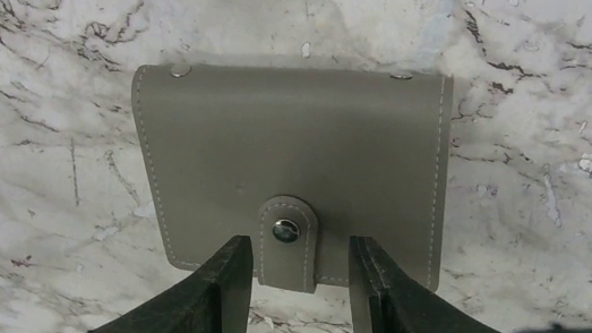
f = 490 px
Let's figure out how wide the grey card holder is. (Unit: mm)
101mm.
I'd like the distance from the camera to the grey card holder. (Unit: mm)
152mm.
